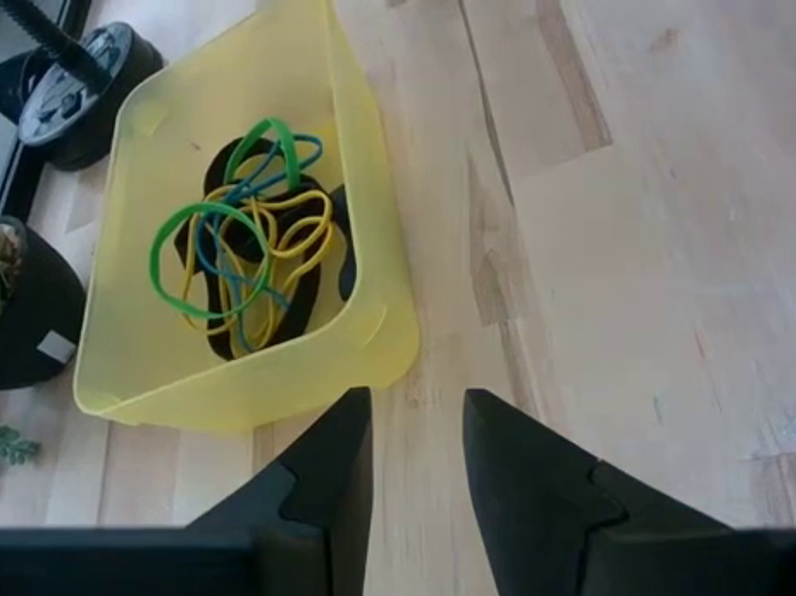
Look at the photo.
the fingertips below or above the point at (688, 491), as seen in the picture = above
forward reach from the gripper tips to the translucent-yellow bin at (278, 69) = 0.221 meters
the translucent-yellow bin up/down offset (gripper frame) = 0.077 meters up
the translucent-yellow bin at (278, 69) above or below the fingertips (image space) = above
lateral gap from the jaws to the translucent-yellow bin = 0.058 meters to the left
